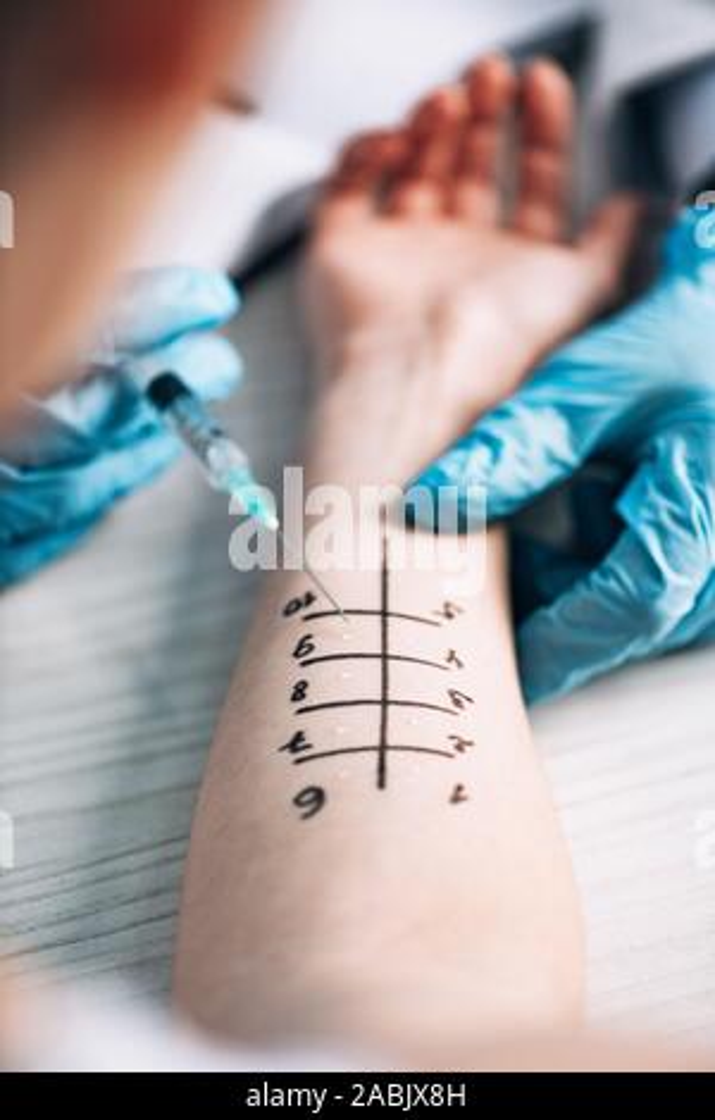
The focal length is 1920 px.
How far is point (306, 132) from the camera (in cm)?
63.9
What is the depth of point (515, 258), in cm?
56.4
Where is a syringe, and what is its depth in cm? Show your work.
Pixel: (222, 461)
Edge pixels: (156, 377), (346, 620)
Size in pixels = √((346 − 156)² + (620 − 377)²) = 308 px
Actual size ≈ 7.5 cm
Distance = focal length × actual size ÷ size in pixels = 1920 × 7.5 ÷ 308 = 46.8 cm
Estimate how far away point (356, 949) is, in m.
0.363
